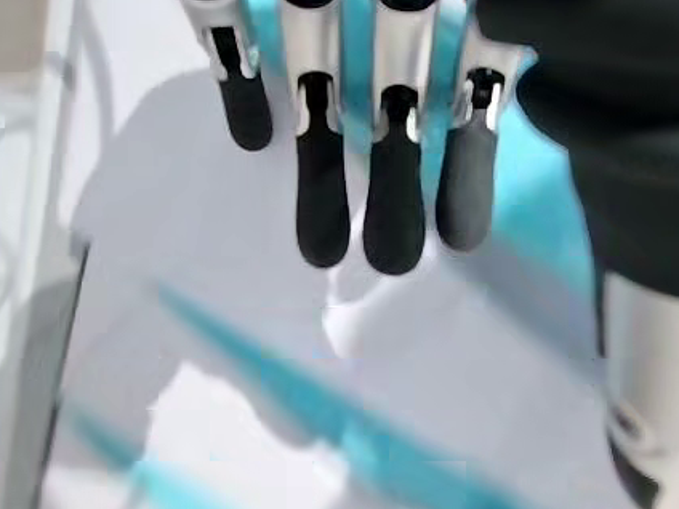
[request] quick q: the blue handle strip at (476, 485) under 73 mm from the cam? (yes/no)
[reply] No.
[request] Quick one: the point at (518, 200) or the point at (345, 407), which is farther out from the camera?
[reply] point at (345, 407)
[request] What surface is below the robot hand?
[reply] A white or pale grey surface with teal stripes
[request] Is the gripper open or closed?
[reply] Open, with fingers extended
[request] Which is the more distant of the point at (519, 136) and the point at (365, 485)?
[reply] point at (365, 485)
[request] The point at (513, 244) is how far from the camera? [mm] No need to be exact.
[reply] 148
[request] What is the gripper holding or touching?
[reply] It doesn't appear to be holding anything, though its black-tipped fingers are over a pale surface with blue stripes.
